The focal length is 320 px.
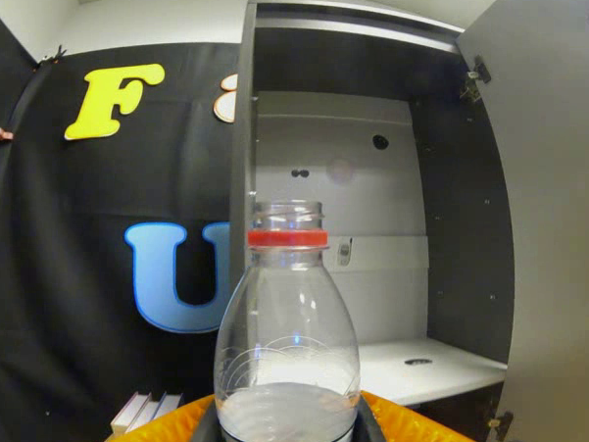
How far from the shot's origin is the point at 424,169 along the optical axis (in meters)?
0.632

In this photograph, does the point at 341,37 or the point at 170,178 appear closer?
the point at 341,37

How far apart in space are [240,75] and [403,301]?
1.770ft

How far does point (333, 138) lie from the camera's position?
64.9 cm

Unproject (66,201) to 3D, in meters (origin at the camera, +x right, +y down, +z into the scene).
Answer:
(-0.605, -0.075, 0.675)

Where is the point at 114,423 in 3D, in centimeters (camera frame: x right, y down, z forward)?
(-27.6, 34.4, 32.2)

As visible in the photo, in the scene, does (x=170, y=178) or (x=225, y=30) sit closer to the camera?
(x=170, y=178)

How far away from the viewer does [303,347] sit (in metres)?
0.095

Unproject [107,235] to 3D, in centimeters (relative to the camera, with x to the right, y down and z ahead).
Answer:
(-46.7, 3.3, 68.4)

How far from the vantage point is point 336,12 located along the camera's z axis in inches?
16.14

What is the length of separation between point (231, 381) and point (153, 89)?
985 millimetres

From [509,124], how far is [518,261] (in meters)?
0.216

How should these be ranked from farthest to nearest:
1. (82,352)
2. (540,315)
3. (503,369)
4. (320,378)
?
(82,352) → (503,369) → (540,315) → (320,378)

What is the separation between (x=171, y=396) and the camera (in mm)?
469

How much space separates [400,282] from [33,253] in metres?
0.908

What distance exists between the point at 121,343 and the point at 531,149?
0.916m

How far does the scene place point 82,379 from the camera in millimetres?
581

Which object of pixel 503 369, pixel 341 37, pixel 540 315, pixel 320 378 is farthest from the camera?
pixel 341 37

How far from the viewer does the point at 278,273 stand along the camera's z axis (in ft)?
0.357

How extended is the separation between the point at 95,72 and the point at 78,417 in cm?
122.6

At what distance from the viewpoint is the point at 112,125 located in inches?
29.96

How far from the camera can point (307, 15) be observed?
410mm

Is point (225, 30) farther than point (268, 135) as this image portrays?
Yes
